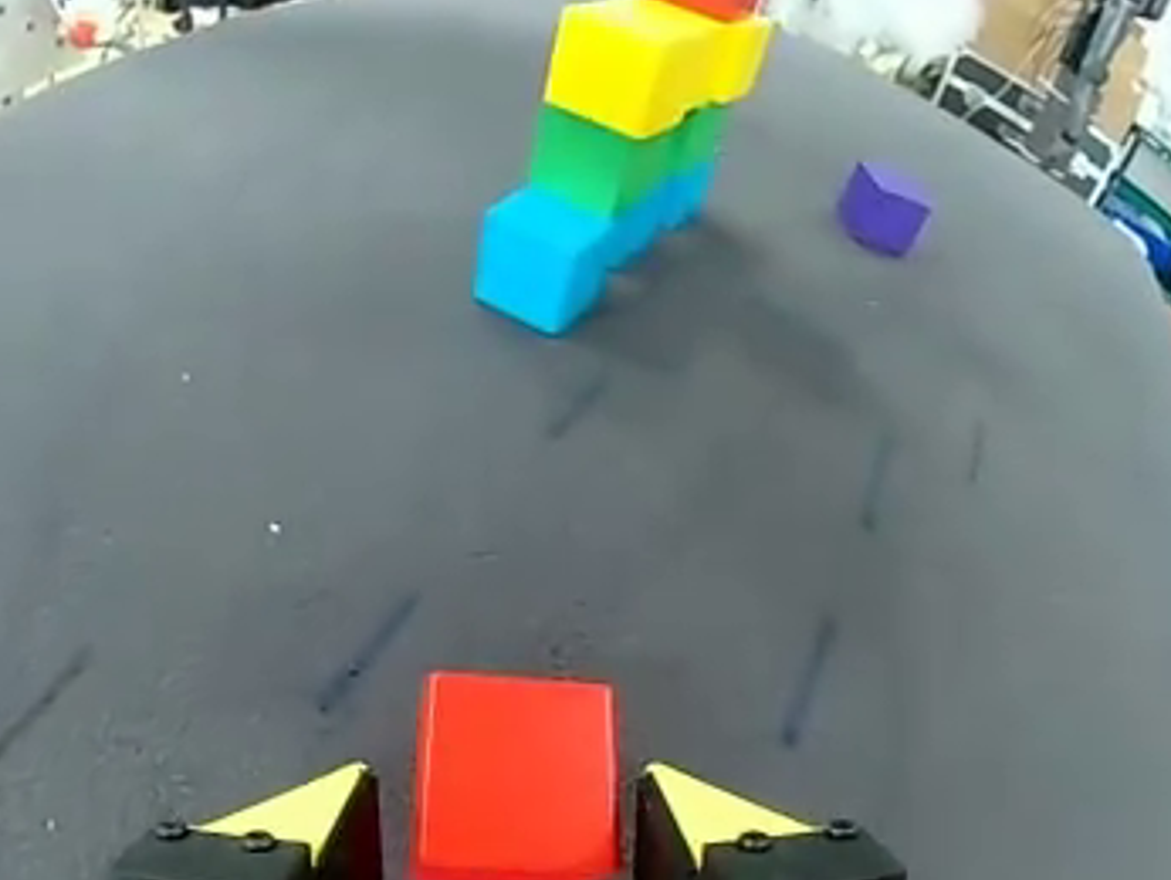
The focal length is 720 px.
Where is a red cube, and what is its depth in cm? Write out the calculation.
Position in the image: (516, 776)
Endpoints: (417, 783), (614, 783)
Span in pixels = 614 - 417 = 197 px
Physical span ≈ 2.8 cm
Distance = focal length * physical span / span in pixels = 720 * 2.8 / 197 = 10.2 cm
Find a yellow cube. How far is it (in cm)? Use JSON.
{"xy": [634, 59], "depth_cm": 15.2}
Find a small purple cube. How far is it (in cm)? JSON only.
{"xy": [885, 211], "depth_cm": 27.2}
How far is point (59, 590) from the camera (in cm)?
13.3
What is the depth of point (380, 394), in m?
0.179
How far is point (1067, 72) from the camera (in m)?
1.546
